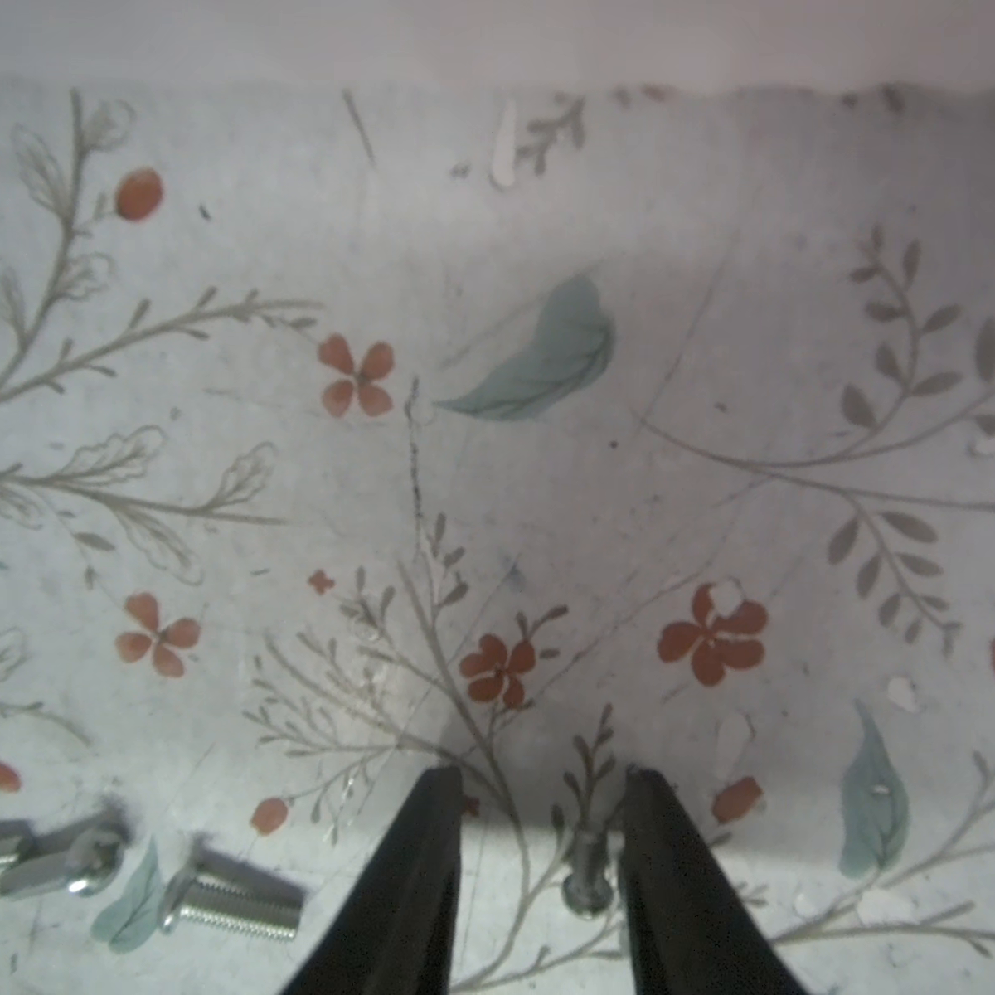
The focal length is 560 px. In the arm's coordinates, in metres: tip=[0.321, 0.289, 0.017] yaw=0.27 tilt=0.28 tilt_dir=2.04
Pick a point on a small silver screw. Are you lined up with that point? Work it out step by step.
Small silver screw: pixel (206, 903)
Going straight down, the gripper lands at: (544, 785)
Error right in the picture ≈ -0.061 m
Error up in the picture ≈ -0.022 m
Picture right, in the arm's axes = (cos(yaw), sin(yaw)) = (cos(0.27), sin(0.27)) = (0.964, 0.267)
Picture up, in the arm's axes = (-sin(yaw), cos(yaw)) = (-0.267, 0.964)
Move = error right × picture right + error up × picture up = -0.061 × (0.964, 0.267) + (-0.022) × (-0.267, 0.964) = (-0.053, -0.037) m
Target = tip + move = (0.321, 0.289) + (-0.053, -0.037) = (0.268, 0.252) m
Distance to move = √((-0.053)² + (-0.037)²) = 0.065 m
Lined up (within 0.02 m)? 0.065 ≥ 0.02, so no
